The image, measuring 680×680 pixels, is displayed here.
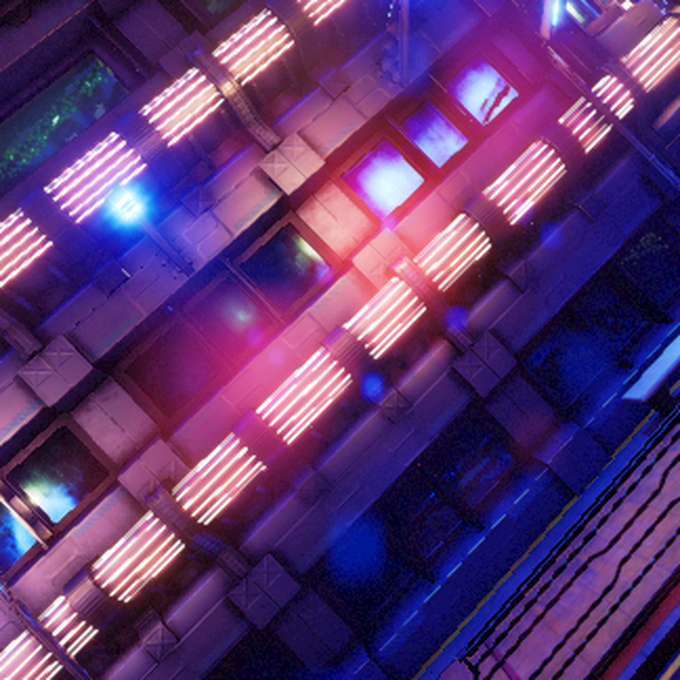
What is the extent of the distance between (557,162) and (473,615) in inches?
293

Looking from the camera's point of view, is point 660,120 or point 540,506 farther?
point 660,120

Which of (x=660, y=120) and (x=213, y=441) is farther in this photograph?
(x=660, y=120)

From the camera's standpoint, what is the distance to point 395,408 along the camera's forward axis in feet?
36.3

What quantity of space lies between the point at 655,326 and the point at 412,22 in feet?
23.2

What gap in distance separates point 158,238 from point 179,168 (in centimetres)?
198

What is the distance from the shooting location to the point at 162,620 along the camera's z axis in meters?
10.8

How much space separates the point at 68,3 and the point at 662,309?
38.3ft

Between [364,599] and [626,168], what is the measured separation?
885 centimetres

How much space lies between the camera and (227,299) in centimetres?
1189

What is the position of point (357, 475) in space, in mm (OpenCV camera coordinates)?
(331, 2153, 11068)

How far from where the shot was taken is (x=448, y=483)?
11841 mm

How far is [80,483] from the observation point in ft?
37.9

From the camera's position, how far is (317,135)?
37.6 ft

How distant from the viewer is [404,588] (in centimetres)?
1150

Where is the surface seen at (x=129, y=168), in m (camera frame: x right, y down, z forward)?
(-3.25, -2.70, 10.52)

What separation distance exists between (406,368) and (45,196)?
20.4ft

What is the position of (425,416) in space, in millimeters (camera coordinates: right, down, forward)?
(1449, 1235, 11195)

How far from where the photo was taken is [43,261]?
34.5 ft

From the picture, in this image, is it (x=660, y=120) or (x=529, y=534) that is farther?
(x=660, y=120)

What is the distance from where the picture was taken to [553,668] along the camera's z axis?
8108mm
